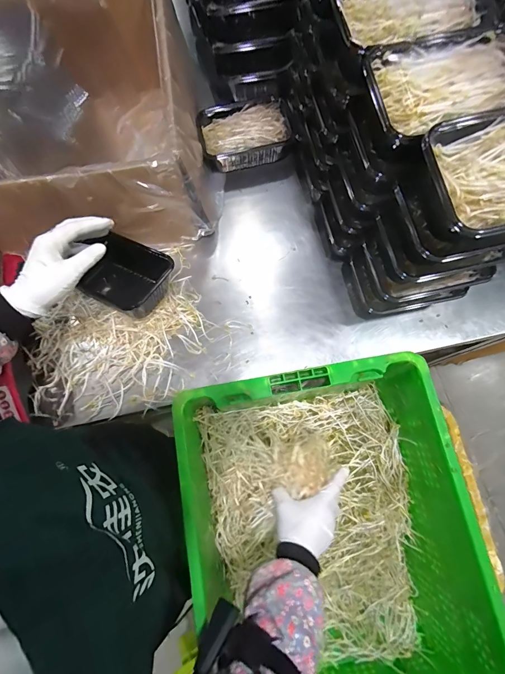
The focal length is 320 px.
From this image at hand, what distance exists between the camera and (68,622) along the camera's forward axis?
20.9cm

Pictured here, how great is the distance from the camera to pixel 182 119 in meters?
0.551

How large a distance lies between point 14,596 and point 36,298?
0.305 meters

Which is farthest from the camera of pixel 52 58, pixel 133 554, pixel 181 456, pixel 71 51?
pixel 71 51

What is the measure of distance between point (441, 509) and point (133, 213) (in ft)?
2.232

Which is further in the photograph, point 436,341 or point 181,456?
point 436,341

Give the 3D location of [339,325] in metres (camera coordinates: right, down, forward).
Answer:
(0.160, -0.021, 0.595)

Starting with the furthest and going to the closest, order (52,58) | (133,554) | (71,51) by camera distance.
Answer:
(71,51) → (52,58) → (133,554)

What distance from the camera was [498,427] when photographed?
1.320 metres

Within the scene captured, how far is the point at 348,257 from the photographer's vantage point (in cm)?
58.5

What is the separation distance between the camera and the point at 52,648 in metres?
0.192

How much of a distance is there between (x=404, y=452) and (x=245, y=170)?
0.646m

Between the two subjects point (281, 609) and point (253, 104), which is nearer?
point (281, 609)

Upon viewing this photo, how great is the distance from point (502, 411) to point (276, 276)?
1318 millimetres

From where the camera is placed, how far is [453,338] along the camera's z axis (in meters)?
0.586

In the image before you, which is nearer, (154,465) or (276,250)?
(154,465)

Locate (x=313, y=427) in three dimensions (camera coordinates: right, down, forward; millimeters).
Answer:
(117, 173, 619)

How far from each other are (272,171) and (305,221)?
14.0cm

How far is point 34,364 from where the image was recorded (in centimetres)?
58.1

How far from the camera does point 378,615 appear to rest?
26.03 inches

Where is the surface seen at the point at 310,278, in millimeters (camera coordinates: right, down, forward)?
(112, -113, 627)

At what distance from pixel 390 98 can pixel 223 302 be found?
38.4 cm

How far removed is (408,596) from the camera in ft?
2.132
